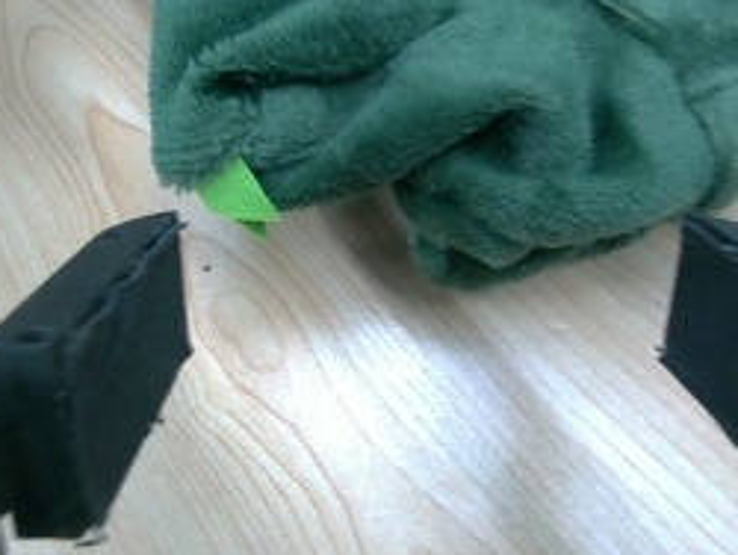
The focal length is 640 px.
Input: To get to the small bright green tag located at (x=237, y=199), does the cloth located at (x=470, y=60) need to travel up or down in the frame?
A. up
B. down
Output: B
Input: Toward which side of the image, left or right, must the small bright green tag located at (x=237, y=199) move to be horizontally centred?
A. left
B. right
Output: B
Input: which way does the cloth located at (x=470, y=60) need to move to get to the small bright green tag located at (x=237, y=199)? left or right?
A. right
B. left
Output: B
